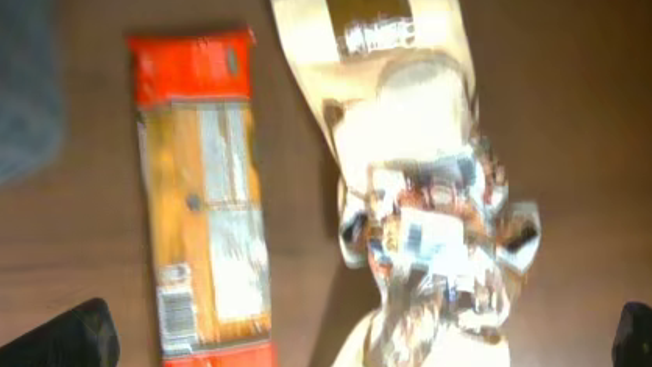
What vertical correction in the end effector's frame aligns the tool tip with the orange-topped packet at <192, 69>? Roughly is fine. You'd move 4 cm down.
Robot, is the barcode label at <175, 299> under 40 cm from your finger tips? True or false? True
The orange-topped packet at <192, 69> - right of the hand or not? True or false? False
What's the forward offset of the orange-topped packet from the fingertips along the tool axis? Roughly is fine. About 30 cm along the axis.
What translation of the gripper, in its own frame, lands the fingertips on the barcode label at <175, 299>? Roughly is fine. Shift 14 cm left, 18 cm down and 21 cm forward.
